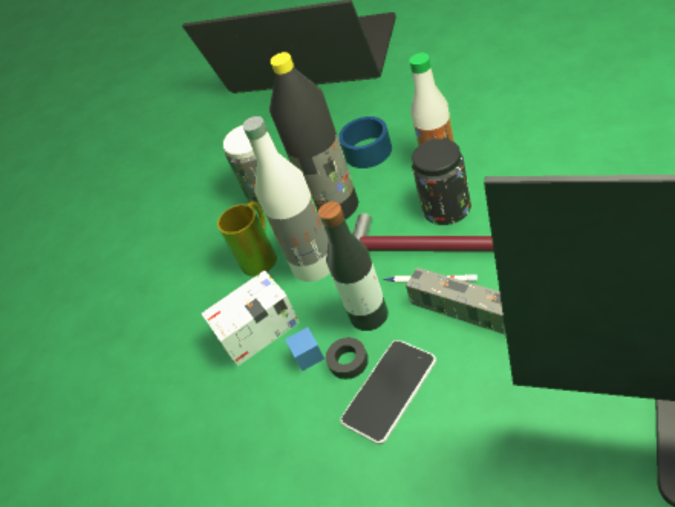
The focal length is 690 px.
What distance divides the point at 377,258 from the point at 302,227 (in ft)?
0.50

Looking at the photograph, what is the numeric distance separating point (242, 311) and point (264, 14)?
612 millimetres

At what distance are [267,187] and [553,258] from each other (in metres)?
0.48

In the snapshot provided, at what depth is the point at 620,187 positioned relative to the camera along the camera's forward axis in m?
0.54

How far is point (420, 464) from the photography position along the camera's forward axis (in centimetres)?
88.0

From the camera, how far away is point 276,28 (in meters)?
1.34

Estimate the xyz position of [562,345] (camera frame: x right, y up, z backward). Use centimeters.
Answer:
(23.5, -9.6, -72.8)

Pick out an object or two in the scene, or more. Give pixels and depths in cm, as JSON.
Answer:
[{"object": "block", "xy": [305, 348], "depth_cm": 99.6}, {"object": "mug", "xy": [250, 239], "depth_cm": 110.7}, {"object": "bottle", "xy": [311, 137], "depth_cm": 106.3}]

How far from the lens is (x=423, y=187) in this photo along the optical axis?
1.08 metres

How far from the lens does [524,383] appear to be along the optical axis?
0.81 meters

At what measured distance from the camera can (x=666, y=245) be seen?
0.58m

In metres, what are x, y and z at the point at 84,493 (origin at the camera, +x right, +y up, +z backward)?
(-0.357, -0.340, -0.976)

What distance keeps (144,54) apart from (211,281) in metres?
0.89

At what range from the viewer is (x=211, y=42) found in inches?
55.23

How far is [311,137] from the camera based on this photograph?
106.3 cm
